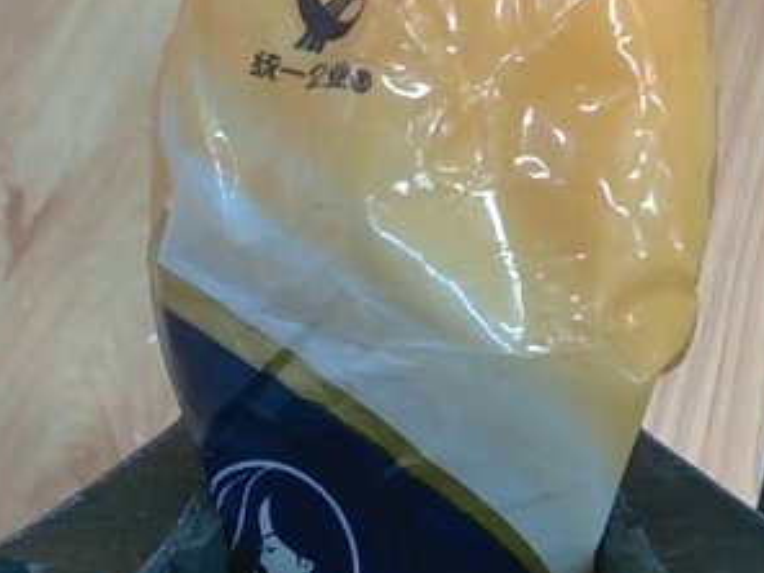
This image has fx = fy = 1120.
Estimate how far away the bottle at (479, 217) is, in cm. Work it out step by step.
Physical size ≈ 4.2 cm
Edge pixels: (154, 212), (706, 222)
Size in the image = √((706 − 154)² + (222 − 212)²) = 552 px
Distance from the camera = focal length × physical size ÷ size in the image = 1120 × 4.2 ÷ 552 = 8.5 cm
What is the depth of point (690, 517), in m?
0.089
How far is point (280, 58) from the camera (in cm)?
8.0
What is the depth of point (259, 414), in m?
0.084
